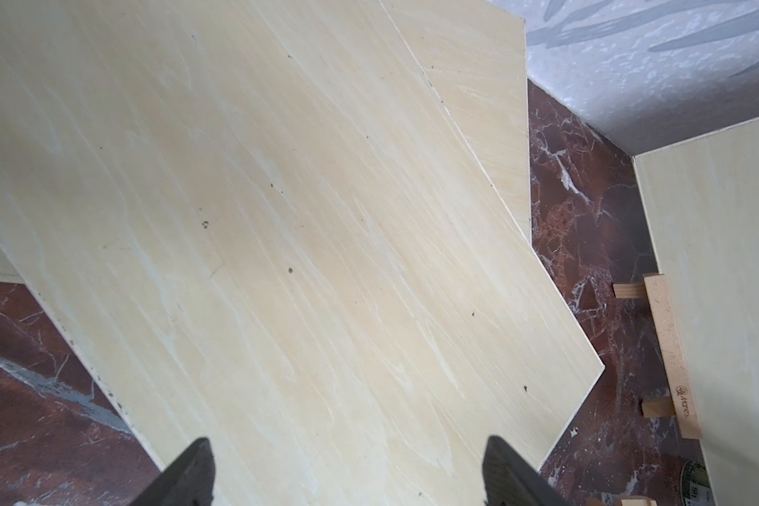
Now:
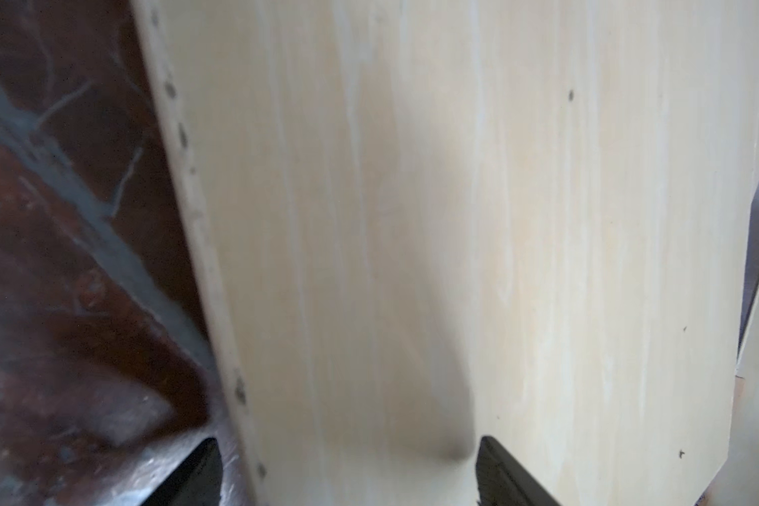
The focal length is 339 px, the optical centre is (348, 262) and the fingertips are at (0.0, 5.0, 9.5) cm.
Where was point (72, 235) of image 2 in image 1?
[80, 413]
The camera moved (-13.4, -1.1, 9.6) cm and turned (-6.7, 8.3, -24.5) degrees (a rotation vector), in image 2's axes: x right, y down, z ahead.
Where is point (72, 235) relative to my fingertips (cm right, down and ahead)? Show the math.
Match in image 1: (80, 413)
Lens distortion: small
Corrected for the turn = (80, 413) rotated by (6.7, -8.3, 24.5) degrees = (-38, 239)
Disparity in x = -38 − 72 = -110 px
Pixels from centre = -38 − 348 = -386 px
Depth = (focal length × move right − pixels from centre × move ahead) / disparity = (339 × (-13.4) − (-386) × 9.6) / (-110) = (-4542.6 − (-3705.6)) / (-110) = -837 / (-110) = 7.6 cm
Right of the camera = (x − centre x) × depth / focal length = (72 − 348) × 7.6 / 339 = -6.2 cm
Down from the camera = (y − centre y) × depth / focal length = (235 − 262) × 7.6 / 339 = -0.6 cm
Offset = (right, down, depth) − fingertips = (-6.2, -0.6, 7.6) − (0.0, 5.0, 9.5) = (-6.2, -5.6, -1.9) cm
Between the fingers? no
